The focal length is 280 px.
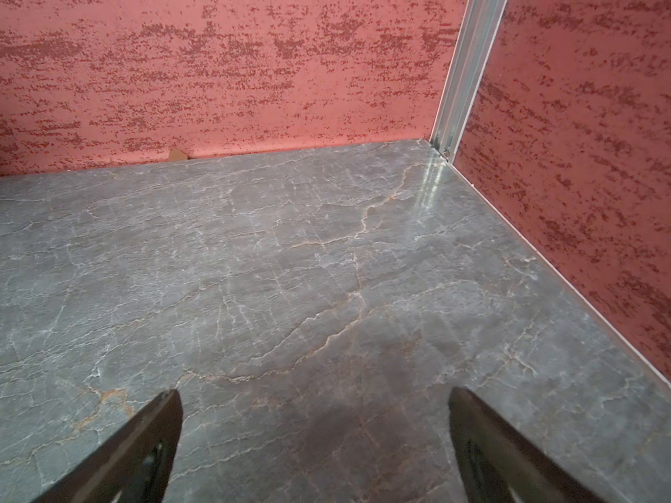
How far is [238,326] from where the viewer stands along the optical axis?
0.693 feet

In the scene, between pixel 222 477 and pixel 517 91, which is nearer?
pixel 222 477

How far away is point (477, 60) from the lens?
0.398 meters

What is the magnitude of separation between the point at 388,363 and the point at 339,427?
0.052 meters

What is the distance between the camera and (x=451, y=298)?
9.52 inches

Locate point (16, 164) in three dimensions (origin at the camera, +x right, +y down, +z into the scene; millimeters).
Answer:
(-435, -111, 344)

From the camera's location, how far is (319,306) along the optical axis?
22.9 cm

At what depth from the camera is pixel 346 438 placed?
16.8 cm

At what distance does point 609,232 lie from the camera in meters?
0.285

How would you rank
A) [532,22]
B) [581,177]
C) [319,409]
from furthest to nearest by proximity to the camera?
[532,22] > [581,177] > [319,409]

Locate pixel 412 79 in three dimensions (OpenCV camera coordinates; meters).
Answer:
(0.110, -0.233, 0.421)

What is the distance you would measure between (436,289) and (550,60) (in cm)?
26.7

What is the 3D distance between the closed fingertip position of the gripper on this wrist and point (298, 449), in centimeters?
8.8

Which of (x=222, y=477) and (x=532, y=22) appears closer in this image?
(x=222, y=477)

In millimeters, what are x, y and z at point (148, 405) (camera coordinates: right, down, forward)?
(-56, 43, 79)

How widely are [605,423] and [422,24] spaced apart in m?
0.424

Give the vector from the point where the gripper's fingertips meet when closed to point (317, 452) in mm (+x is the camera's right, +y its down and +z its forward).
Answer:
(-3, 57, 66)

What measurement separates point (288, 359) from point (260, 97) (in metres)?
0.335

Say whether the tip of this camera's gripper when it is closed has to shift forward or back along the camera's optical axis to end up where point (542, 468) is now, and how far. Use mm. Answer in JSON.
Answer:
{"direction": "back", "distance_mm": 27}

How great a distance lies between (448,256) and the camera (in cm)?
27.5

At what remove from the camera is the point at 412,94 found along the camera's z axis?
1.428 feet

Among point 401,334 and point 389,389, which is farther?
point 401,334

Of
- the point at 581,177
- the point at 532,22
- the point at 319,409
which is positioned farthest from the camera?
the point at 532,22

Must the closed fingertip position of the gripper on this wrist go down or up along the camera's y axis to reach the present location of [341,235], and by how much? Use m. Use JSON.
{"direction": "up", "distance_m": 0.065}

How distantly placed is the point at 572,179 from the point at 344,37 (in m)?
0.303

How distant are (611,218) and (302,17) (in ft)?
1.251

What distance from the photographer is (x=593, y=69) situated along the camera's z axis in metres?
0.279
